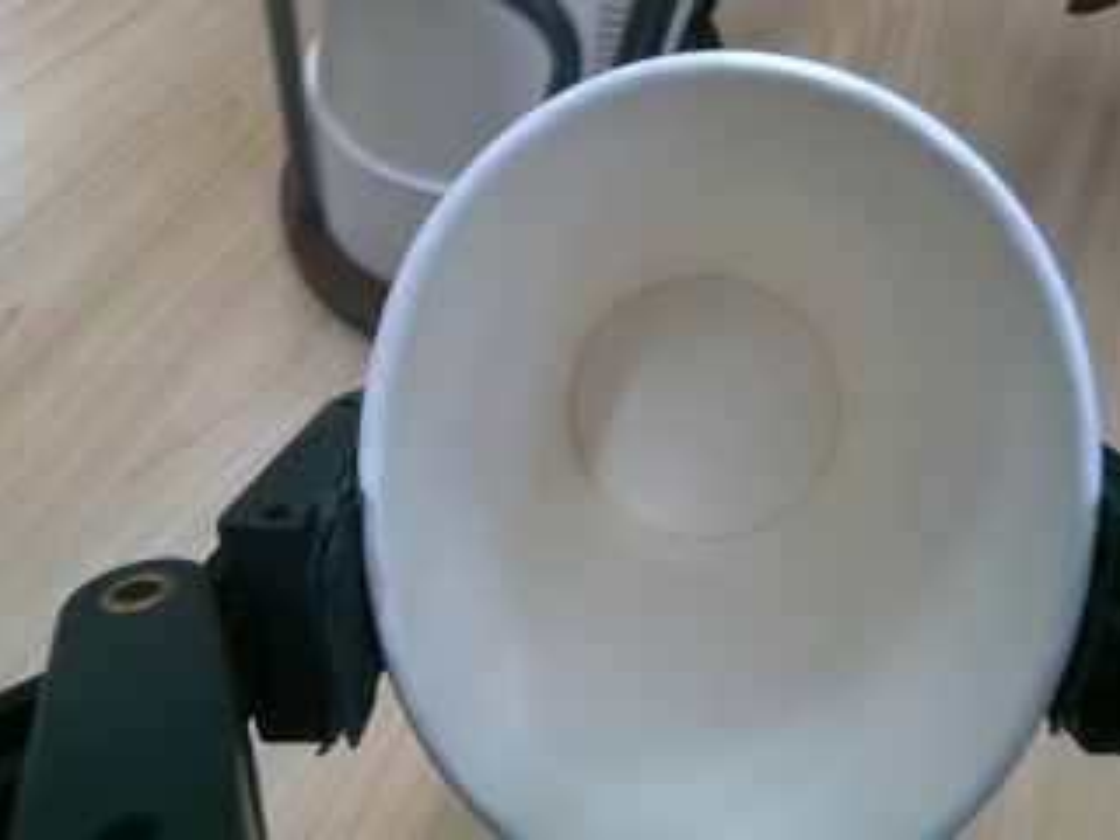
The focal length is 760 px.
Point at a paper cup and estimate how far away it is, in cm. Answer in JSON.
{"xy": [733, 474], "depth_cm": 13.7}
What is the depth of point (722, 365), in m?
0.131
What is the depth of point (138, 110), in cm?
25.0
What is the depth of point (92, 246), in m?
0.228
